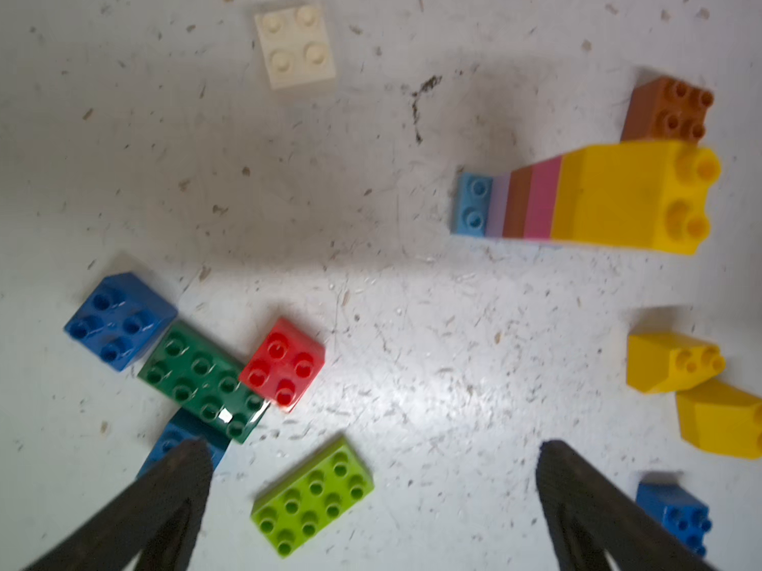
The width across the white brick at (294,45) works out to 3.2 cm.
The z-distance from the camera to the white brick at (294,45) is 15.7 cm.
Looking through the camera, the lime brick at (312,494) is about 18.4 cm away.
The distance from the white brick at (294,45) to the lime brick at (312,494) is 21.3 cm.
